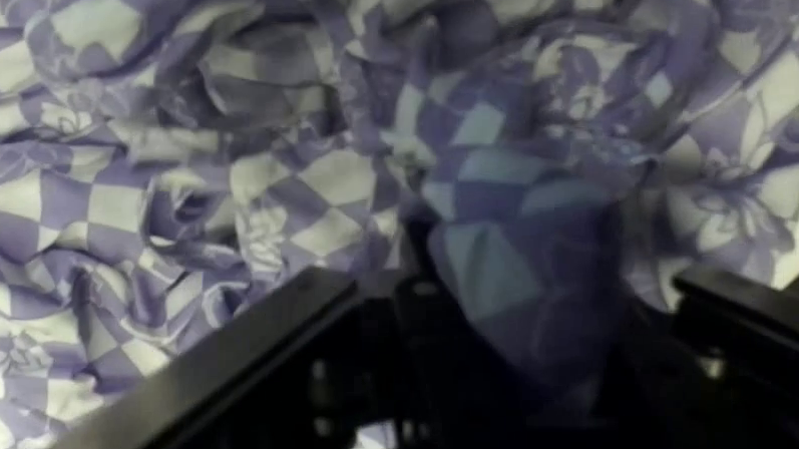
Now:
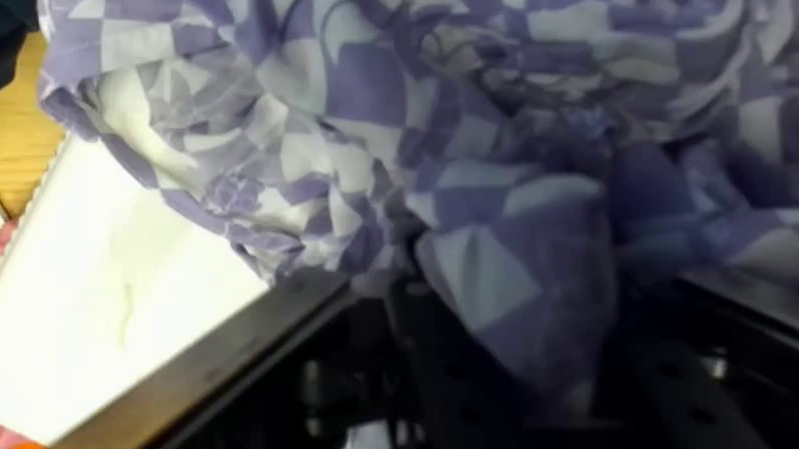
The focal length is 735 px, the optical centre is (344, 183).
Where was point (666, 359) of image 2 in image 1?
on the gripper
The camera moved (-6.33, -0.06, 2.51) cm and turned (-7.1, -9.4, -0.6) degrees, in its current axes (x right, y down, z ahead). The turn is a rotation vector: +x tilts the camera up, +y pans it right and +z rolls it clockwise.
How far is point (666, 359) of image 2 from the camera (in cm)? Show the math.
In image 1: it moves with the camera, so can't triangulate
Depth by eye ≈ 10.1 cm
